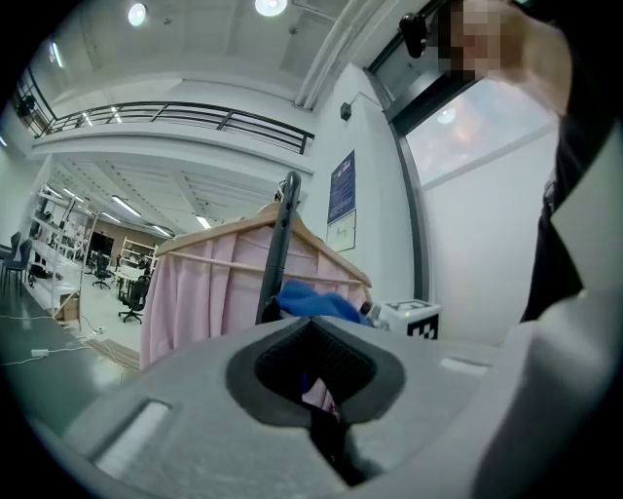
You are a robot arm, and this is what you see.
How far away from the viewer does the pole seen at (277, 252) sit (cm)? 18.1 centimeters
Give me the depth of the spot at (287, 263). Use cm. 29.4 centimeters
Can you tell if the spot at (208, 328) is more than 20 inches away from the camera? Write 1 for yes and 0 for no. 0
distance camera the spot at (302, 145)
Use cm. 201.7 centimeters
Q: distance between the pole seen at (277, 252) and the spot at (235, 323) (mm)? 173 millimeters
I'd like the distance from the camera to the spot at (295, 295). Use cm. 16.0 centimeters
